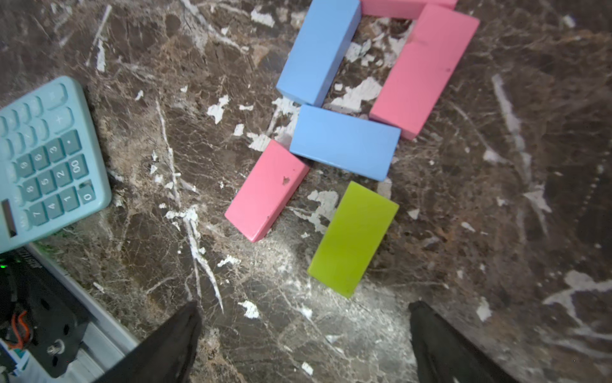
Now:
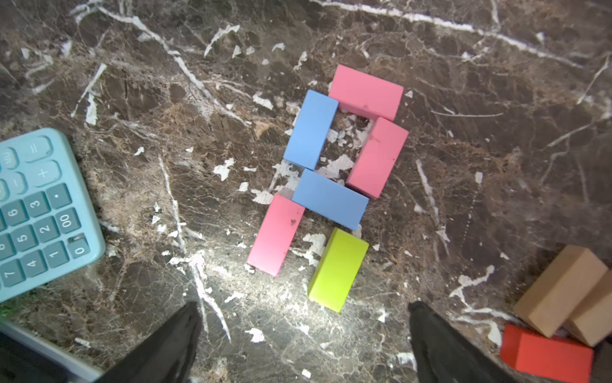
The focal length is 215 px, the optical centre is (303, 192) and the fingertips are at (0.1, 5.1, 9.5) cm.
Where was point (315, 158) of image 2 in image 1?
[318, 86]
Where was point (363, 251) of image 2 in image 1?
[390, 218]
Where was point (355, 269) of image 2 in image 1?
[375, 243]
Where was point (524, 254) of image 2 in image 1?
out of view
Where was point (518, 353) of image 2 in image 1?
out of view
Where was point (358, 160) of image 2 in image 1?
[387, 79]
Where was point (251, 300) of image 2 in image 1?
[245, 267]
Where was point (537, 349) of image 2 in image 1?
out of view
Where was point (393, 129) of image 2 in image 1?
[451, 20]
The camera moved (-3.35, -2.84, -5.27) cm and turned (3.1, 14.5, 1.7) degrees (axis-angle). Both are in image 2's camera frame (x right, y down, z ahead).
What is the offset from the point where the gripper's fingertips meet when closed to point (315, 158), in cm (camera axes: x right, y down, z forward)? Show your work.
In image 1: (318, 86)
Lens distortion: small
Without the rotation = (318, 86) rotated by (-3.1, -14.5, -1.7) degrees = (260, 99)
Disparity in y = 99 - 158 = -59 px
Pixels from centre = 99 - 192 = -93 px
Depth = (focal length × move down - pixels from centre × move ahead) / disparity = (215 × (-2.84) - (-93) × (-5.27)) / (-59) = (-610.6 - 490.11) / (-59) = -1100.71 / (-59) = 18.7 cm
Right of the camera ≈ 1.0 cm
Down from the camera ≈ -2.7 cm
From the fingertips = (right, down, depth) - fingertips = (1.0, -2.7, 18.7) - (0.1, 5.1, 9.5) = (0.9, -7.8, 9.2) cm
Would closing now pinch that exact spot? no
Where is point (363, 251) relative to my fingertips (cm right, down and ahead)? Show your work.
In image 1: (390, 218)
Lens distortion: small
Without the rotation = (390, 218) rotated by (-3.1, -14.5, -1.7) degrees = (333, 226)
Disparity in x = 333 - 363 = -30 px
Pixels from centre = 333 - 303 = 30 px
Depth = (focal length × move right - pixels from centre × move ahead) / disparity = (215 × (-3.35) - 30 × (-5.27)) / (-30) = (-720.25 - (-158.1)) / (-30) = -562.15 / (-30) = 18.7 cm
Right of the camera ≈ 5.2 cm
Down from the camera ≈ 4.8 cm
From the fingertips = (right, down, depth) - fingertips = (5.2, 4.8, 18.7) - (0.1, 5.1, 9.5) = (5.1, -0.3, 9.2) cm
Would closing now pinch that exact spot? no
